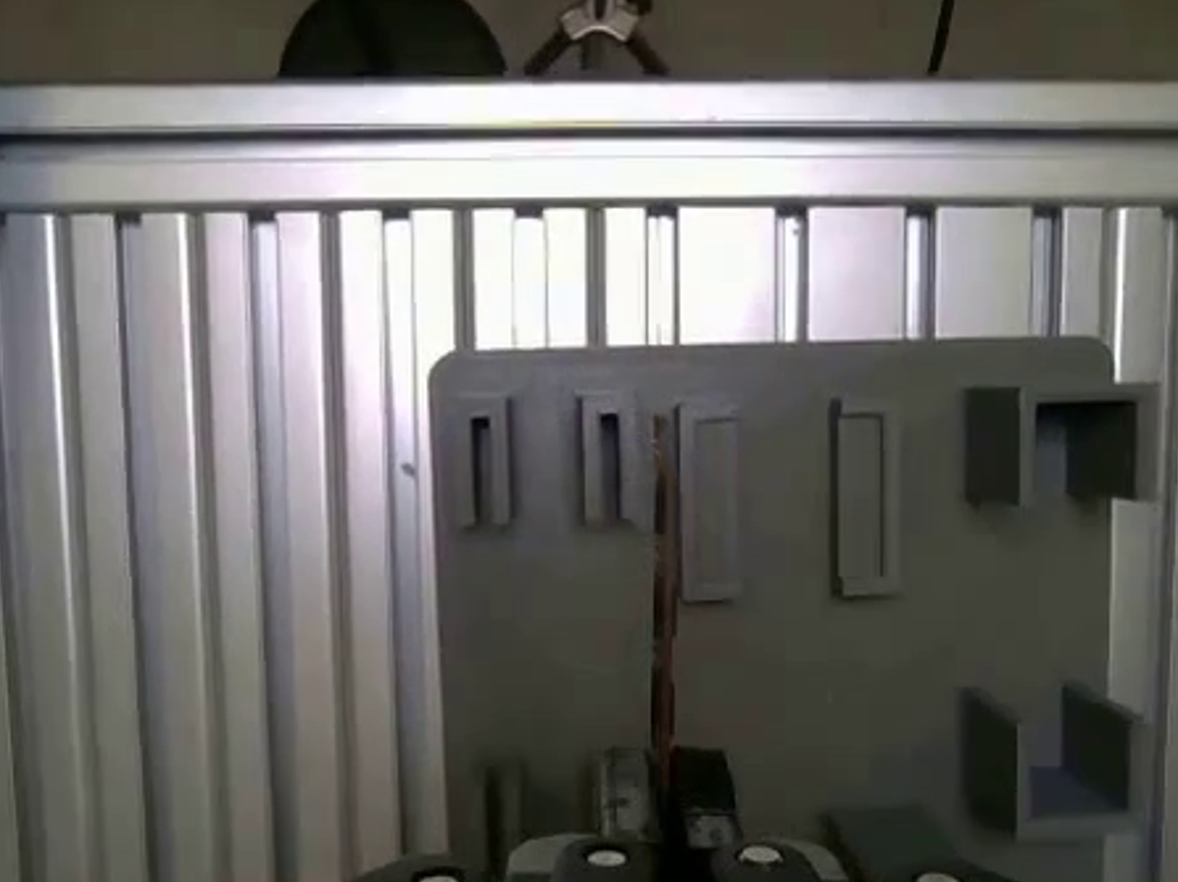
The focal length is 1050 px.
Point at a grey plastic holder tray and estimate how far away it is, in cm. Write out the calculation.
Position in the image: (894, 504)
Endpoints: (441, 621), (1105, 621)
Apparent span = 1105 - 441 = 664 px
Physical span ≈ 20.5 cm
Depth = focal length * physical span / apparent span = 1050 * 20.5 / 664 = 32.4 cm
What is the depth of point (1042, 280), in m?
0.320
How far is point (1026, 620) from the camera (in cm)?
31.9
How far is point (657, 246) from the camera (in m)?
0.315
